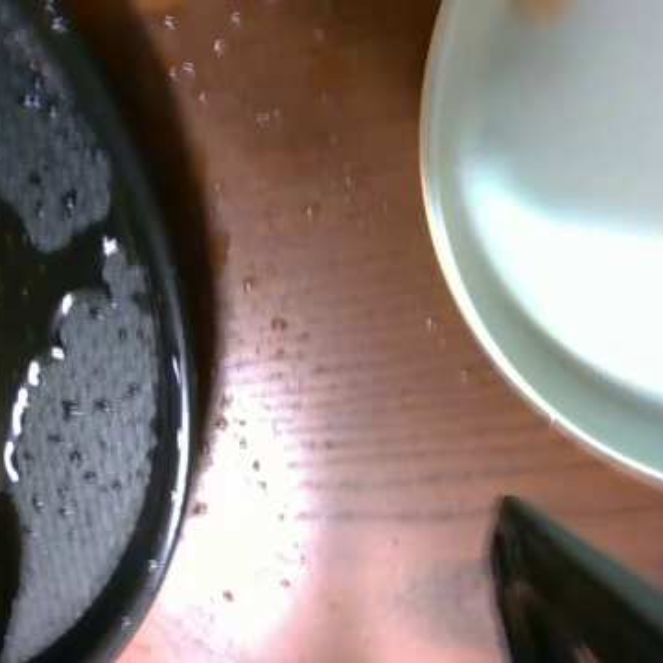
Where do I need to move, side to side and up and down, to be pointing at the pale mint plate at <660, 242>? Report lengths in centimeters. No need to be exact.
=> The lateral and vertical move bringing the gripper in line with the pale mint plate at <660, 242> is 11 cm to the right and 3 cm up.
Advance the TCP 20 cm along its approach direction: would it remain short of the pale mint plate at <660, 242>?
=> No.
